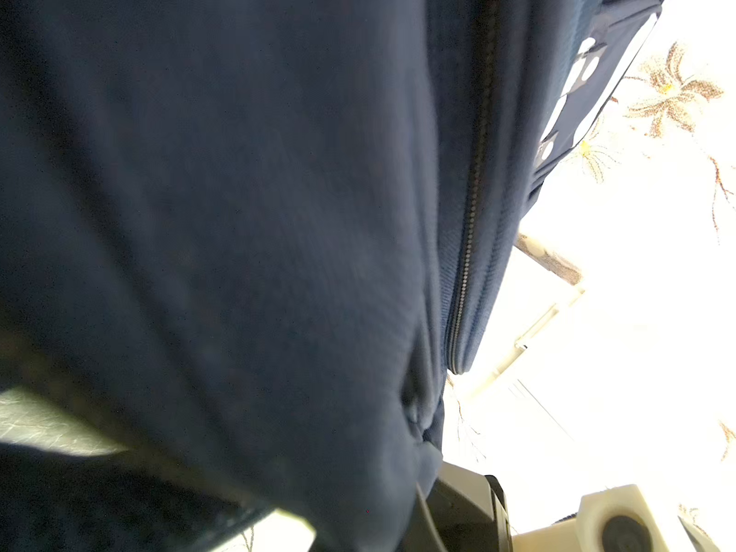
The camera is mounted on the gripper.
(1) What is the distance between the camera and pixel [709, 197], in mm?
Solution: Roughly 395 mm from the viewpoint.
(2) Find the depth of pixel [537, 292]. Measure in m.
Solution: 0.508 m, roughly.
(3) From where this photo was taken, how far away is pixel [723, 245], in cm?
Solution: 40.7 cm from the camera.
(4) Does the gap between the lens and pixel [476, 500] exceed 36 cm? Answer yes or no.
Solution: no
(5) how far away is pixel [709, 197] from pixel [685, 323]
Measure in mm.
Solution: That's roughly 201 mm.
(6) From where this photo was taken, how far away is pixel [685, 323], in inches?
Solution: That's 19.2 in.
